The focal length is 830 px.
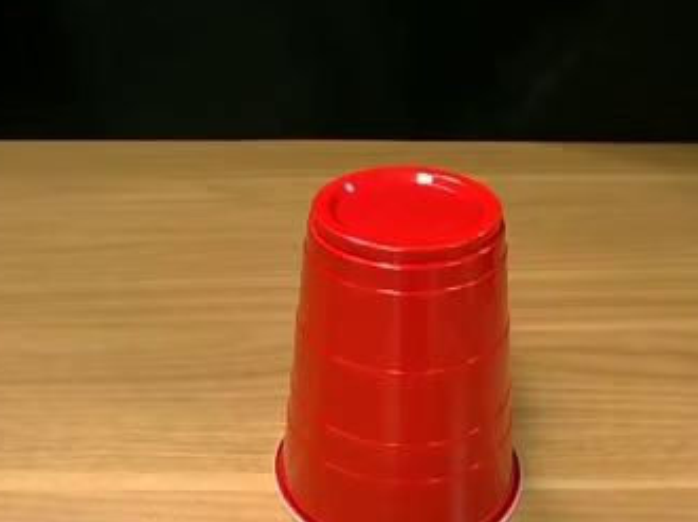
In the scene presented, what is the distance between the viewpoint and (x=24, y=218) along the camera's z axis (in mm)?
508

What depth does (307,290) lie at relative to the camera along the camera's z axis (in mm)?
260

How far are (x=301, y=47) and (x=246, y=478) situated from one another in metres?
0.394

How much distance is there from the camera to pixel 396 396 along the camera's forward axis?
24.8 centimetres

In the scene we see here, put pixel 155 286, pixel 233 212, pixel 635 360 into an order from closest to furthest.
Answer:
1. pixel 635 360
2. pixel 155 286
3. pixel 233 212

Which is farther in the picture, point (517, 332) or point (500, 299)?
point (517, 332)

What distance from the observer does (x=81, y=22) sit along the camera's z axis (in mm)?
624

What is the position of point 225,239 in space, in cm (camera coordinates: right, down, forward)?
(-7.2, -1.2, 48.4)

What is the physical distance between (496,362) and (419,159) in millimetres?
342

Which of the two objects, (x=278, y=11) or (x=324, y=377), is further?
(x=278, y=11)

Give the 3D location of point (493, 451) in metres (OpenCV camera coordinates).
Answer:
(0.049, 0.065, 0.277)

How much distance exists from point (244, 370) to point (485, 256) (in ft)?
0.552

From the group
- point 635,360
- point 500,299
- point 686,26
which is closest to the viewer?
point 500,299

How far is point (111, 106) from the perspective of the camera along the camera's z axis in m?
0.653

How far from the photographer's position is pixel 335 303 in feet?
0.803

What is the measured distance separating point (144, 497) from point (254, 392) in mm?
73

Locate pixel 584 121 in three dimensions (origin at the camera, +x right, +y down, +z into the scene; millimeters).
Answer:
(180, -106, 638)

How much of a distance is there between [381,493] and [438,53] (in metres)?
0.427

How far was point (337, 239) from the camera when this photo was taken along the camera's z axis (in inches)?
9.47

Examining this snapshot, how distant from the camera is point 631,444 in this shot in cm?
33.2

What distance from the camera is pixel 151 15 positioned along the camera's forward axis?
62.0 cm

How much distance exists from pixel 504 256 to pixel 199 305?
0.211 metres
